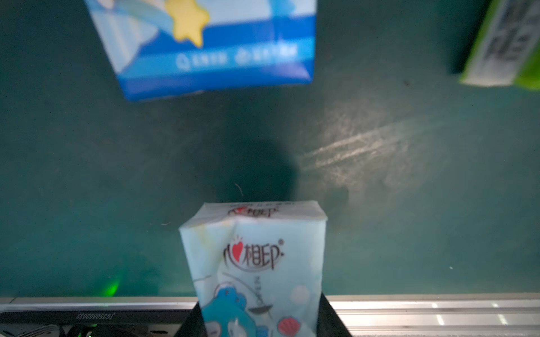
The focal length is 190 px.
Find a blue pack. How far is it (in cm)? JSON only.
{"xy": [180, 47], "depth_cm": 4.5}
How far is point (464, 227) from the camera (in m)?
0.106
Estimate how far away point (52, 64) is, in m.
0.069
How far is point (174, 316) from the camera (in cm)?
16.5
